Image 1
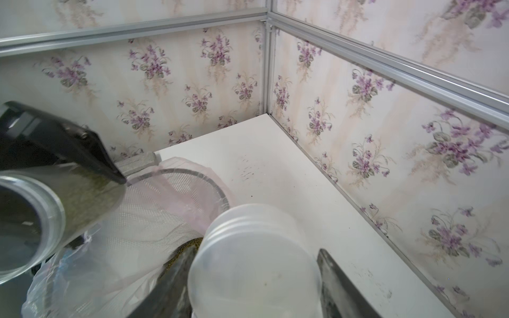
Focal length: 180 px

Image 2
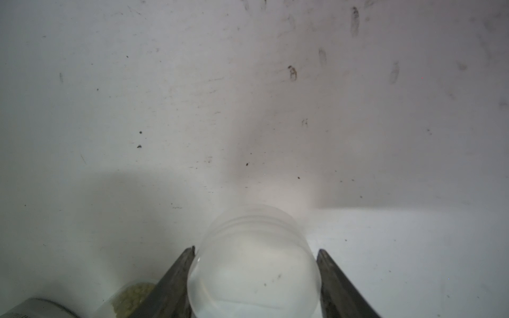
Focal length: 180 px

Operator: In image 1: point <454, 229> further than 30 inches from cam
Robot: nope
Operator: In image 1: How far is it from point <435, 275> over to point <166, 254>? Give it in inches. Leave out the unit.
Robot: 27.2
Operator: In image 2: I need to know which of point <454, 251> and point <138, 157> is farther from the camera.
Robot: point <138, 157>
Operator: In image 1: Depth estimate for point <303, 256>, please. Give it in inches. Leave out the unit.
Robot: 3.0
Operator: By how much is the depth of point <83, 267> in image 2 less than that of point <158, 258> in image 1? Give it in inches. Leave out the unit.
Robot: 9.5
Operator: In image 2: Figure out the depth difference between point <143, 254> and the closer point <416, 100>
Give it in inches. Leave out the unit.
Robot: 2.5
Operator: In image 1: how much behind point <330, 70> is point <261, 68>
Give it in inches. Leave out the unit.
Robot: 9.5
